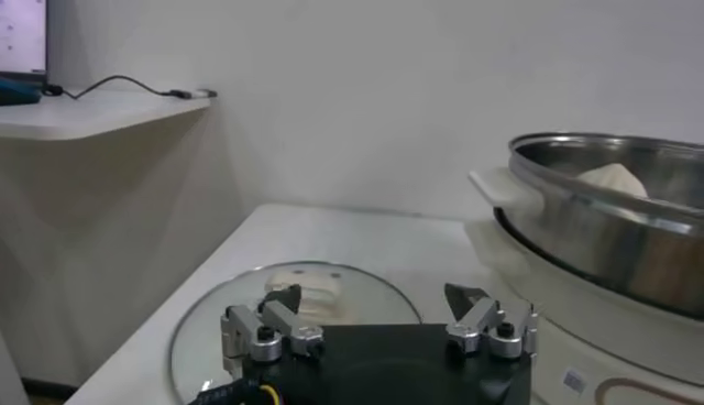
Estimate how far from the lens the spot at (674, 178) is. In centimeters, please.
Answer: 42.7 centimetres
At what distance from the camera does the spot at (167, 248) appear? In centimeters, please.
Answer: 84.0 centimetres
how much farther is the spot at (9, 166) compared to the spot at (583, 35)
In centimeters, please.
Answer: 23.0 centimetres
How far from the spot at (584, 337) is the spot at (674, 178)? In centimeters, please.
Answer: 27.7 centimetres
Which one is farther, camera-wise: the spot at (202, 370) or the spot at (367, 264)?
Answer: the spot at (367, 264)
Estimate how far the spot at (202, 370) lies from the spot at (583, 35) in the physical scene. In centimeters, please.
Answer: 71.3 centimetres
